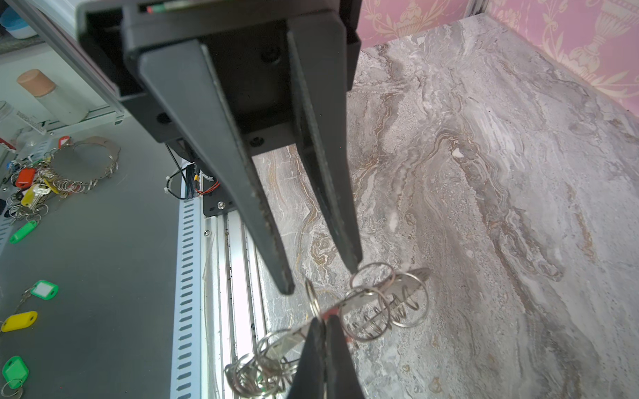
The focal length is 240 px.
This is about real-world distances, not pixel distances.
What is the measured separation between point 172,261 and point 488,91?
682 millimetres

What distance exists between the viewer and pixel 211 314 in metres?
0.349

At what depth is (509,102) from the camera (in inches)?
18.33

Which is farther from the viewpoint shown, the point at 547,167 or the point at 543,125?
the point at 543,125

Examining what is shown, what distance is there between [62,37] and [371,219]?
2.363 ft

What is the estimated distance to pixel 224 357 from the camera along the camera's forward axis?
320 millimetres

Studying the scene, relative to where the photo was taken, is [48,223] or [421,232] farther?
[48,223]

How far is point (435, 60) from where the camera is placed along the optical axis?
557mm

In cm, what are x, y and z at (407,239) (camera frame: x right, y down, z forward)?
(13.6, 5.8, 36.1)

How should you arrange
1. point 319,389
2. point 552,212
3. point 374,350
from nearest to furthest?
1. point 319,389
2. point 374,350
3. point 552,212

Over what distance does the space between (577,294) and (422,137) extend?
304mm

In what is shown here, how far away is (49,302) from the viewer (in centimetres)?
39.0

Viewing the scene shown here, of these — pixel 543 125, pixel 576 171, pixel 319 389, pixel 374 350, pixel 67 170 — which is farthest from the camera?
pixel 67 170

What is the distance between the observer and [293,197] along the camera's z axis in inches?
16.73

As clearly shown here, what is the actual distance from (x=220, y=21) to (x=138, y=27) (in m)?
0.026

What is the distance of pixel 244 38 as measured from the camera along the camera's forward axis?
0.269 ft

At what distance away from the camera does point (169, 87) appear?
0.073m

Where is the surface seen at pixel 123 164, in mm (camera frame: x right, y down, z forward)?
(-427, -71, 521)

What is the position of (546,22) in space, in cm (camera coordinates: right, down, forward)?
(52.4, -38.2, 52.4)

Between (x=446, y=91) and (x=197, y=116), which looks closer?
(x=197, y=116)

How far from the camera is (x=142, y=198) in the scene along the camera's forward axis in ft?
1.540

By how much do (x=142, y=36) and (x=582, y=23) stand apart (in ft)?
2.520

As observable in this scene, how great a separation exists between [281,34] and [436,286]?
0.342 meters
